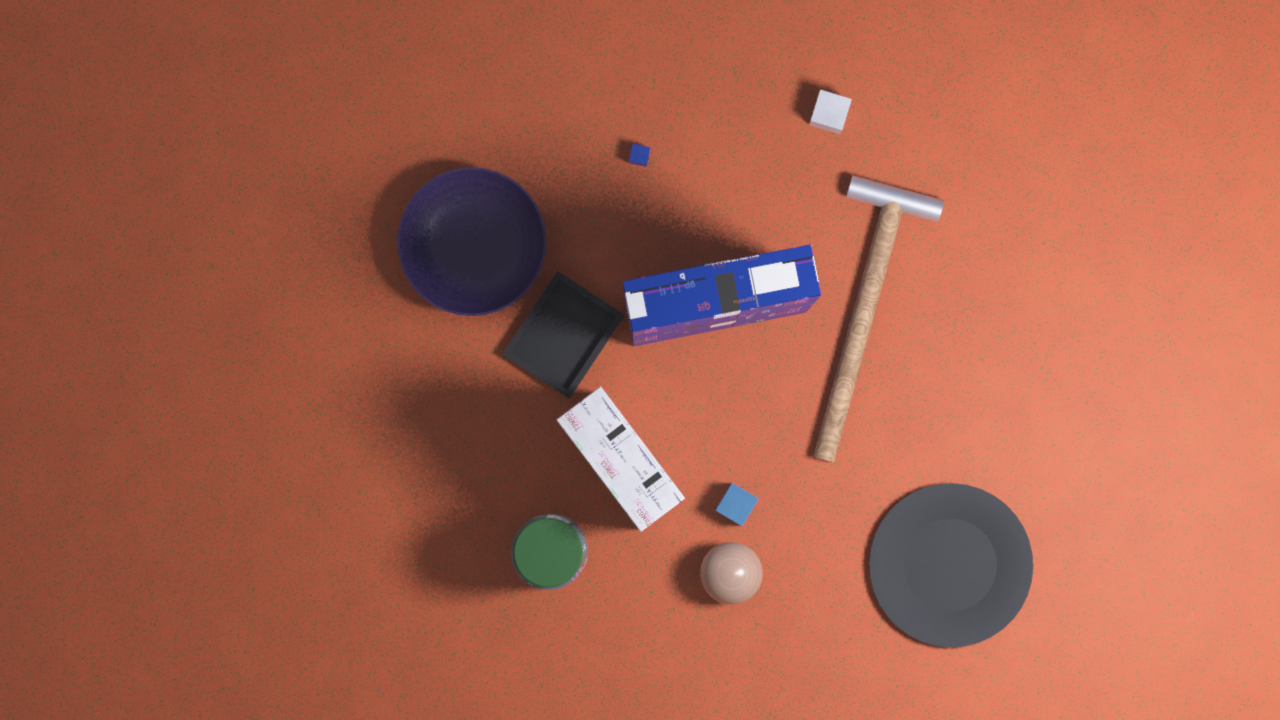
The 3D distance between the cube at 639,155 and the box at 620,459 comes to 0.41 m.
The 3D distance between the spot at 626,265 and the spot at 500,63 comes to 0.28 m.
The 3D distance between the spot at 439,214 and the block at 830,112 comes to 0.47 m.
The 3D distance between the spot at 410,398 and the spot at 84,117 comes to 0.50 m.
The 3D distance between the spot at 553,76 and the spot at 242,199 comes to 0.39 m.
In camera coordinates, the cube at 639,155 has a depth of 3.37 m.
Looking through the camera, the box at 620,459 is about 3.16 m away.
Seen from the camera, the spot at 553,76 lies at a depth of 3.40 m.
